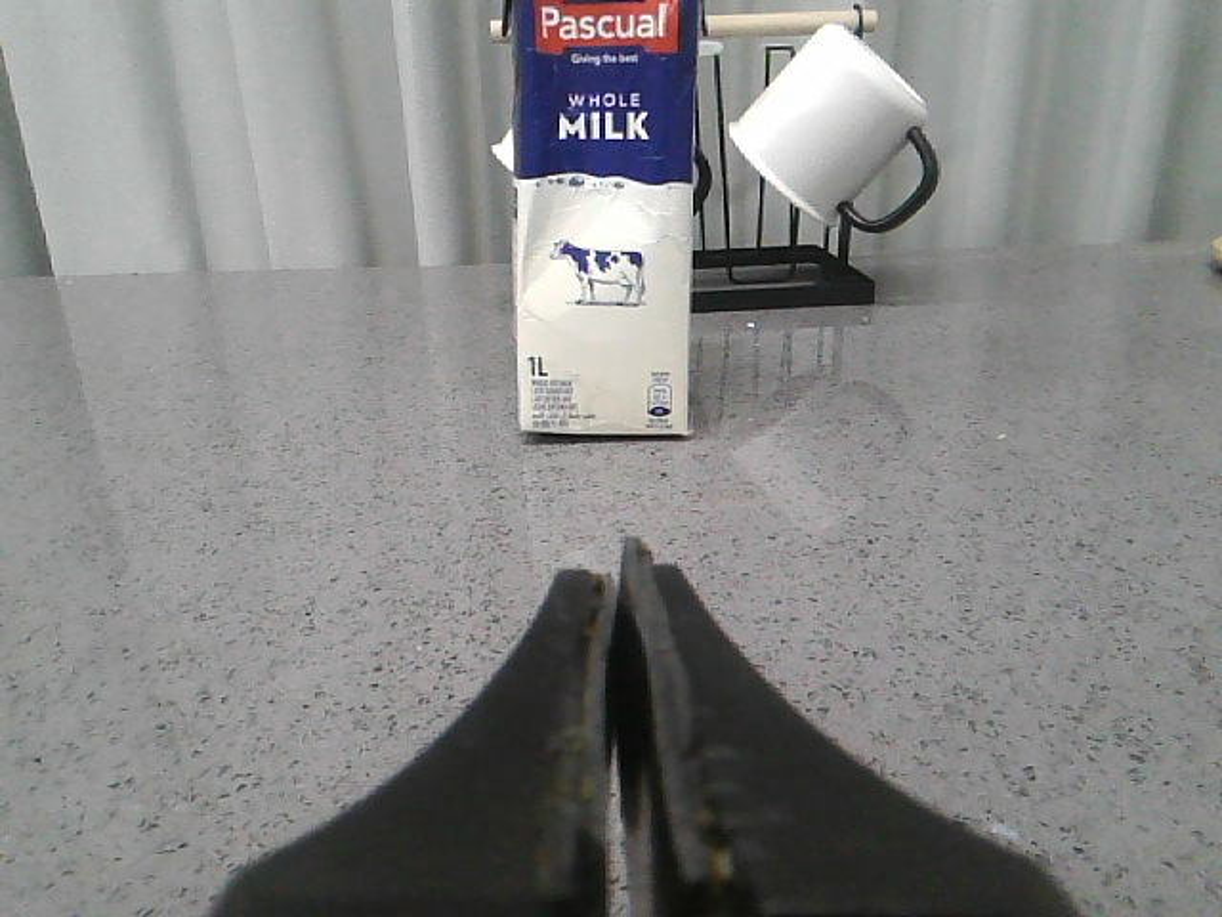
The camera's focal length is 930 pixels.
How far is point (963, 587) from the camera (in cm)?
29.6
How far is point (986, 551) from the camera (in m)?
0.32
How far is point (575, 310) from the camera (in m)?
0.39
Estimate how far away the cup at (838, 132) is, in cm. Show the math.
True size ≈ 11.5 cm
Endpoints: (778, 76), (919, 207)
Size in the image = √((919 - 778)² + (207 - 76)²) = 192 px
Distance from the camera = focal length · true size / size in the image = 930 · 11.5 / 192 = 55.7 cm
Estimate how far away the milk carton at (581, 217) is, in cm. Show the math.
True size ≈ 7.1 cm
Endpoints: (516, 217), (692, 217)
Size in the image = 692 - 516 = 176 px
Distance from the camera = focal length · true size / size in the image = 930 · 7.1 / 176 = 37.5 cm
